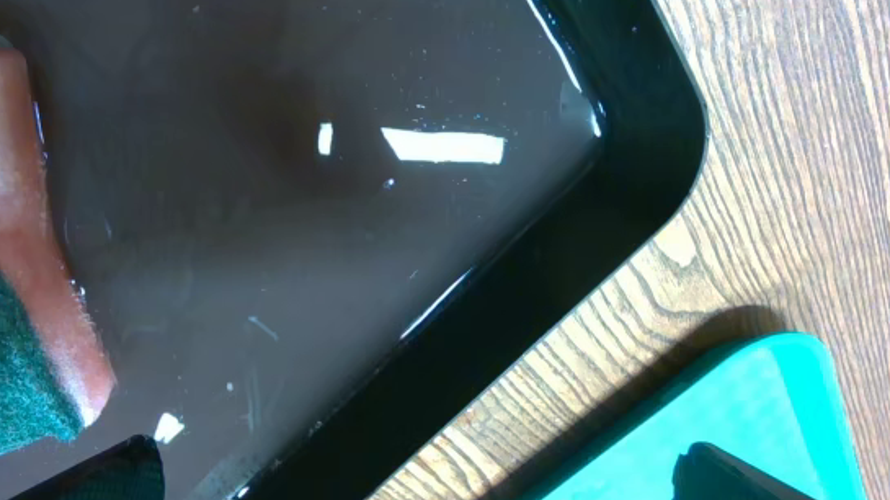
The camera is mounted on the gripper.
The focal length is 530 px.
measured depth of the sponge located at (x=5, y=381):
4.9 inches
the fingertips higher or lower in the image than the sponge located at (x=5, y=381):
lower
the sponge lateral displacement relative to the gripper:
3.8 inches left
